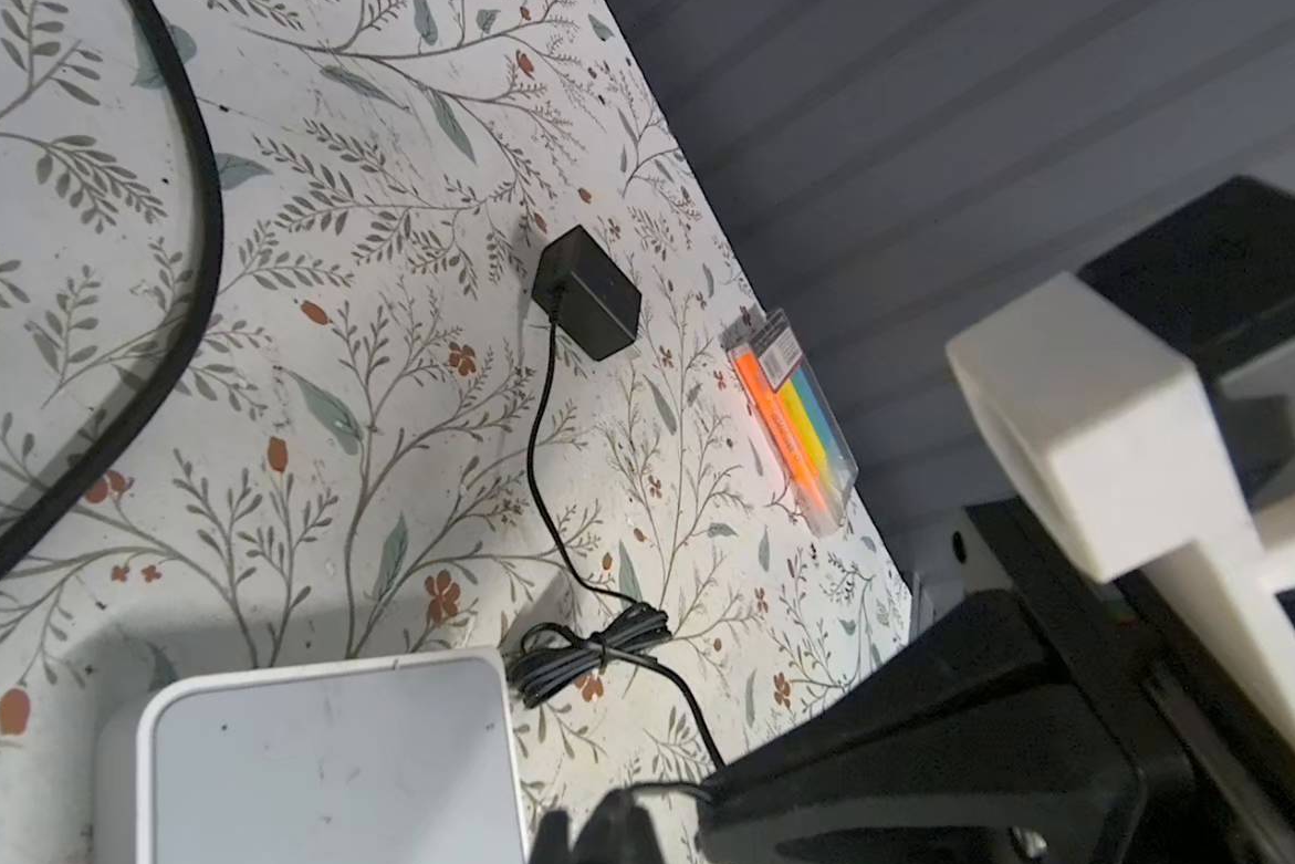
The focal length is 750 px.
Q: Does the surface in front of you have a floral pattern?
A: Yes, it does.
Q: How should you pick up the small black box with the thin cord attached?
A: Grip it by its solid body rather than the cord, and move it slowly so the cord doesn't snag.
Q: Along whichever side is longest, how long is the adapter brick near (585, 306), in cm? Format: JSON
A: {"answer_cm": 5.8}
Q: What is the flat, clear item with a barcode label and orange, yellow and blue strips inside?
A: A pack of highlighters or colourful strips
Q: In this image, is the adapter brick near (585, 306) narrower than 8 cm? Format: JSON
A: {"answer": true}
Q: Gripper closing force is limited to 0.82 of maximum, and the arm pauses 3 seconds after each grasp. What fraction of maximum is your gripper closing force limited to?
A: The gripper closing force is limited to 0.82 of maximum.
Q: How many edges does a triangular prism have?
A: A triangular prism has nine edges.
